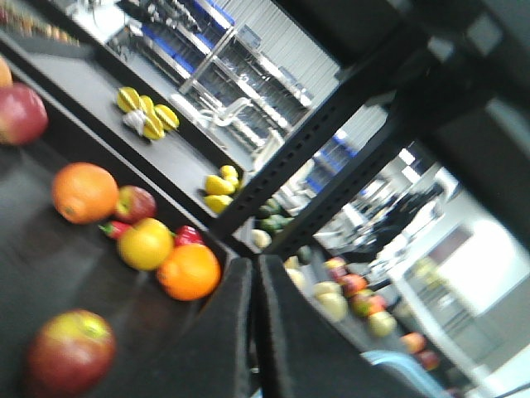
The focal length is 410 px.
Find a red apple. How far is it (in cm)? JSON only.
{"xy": [22, 111], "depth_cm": 63.8}
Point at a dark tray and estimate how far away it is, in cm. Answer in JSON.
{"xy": [60, 265], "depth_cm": 54.1}
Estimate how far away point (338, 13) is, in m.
0.908
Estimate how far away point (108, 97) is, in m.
1.288
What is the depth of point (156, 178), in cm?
89.8
